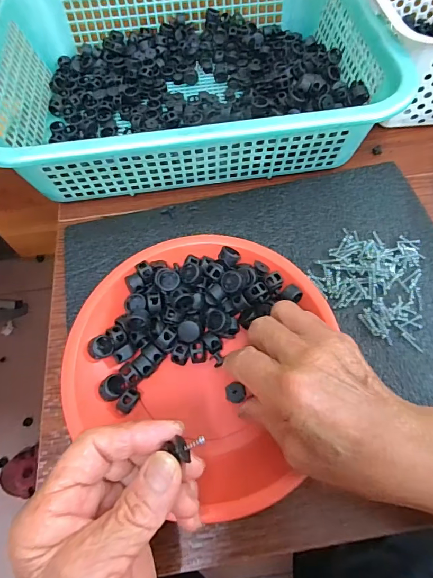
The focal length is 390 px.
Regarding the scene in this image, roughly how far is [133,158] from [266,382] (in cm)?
22.0

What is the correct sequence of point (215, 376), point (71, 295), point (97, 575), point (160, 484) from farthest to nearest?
point (71, 295) → point (215, 376) → point (160, 484) → point (97, 575)

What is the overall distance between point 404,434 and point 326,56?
0.384 metres

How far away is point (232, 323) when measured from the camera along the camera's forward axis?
30.0cm

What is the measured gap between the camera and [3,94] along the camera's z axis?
357 millimetres

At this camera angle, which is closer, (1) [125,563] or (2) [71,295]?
(1) [125,563]

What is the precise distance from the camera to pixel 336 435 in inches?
8.07

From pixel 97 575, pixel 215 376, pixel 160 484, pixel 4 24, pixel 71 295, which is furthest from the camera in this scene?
pixel 4 24

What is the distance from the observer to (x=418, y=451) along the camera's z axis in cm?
20.0

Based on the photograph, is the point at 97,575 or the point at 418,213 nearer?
the point at 97,575

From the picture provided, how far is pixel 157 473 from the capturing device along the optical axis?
197mm

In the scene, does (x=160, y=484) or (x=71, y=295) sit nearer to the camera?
(x=160, y=484)

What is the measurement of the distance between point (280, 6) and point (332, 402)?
486mm

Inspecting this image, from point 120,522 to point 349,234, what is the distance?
27.9cm

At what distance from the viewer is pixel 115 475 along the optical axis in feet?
0.712

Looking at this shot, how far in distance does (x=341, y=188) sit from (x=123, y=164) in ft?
0.690

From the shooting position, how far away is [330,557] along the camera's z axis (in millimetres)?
371

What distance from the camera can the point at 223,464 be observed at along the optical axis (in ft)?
0.914

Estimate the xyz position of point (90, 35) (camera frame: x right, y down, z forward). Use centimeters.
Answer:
(-15.9, -32.0, 45.8)

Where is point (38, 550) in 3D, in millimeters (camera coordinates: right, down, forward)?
(-77, 112, 182)

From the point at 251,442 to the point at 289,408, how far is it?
85 millimetres

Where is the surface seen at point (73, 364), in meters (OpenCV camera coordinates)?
(-0.103, 0.053, 0.287)

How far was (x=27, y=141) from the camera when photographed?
384mm
